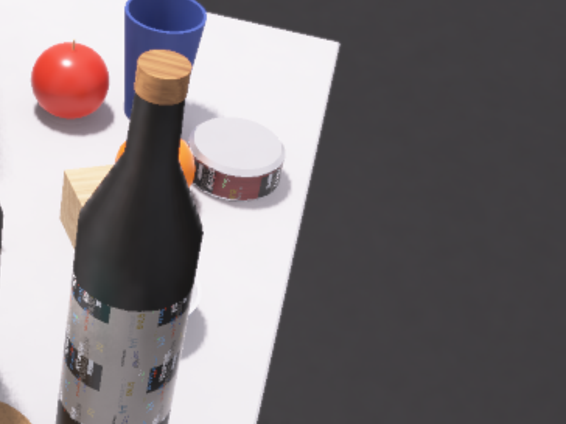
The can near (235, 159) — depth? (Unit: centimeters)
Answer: 114
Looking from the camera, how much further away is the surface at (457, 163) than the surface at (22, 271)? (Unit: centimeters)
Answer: 145
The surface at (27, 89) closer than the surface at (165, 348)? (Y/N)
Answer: N.
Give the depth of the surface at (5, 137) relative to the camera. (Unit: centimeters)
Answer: 116
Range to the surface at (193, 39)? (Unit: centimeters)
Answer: 116
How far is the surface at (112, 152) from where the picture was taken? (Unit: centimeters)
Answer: 117
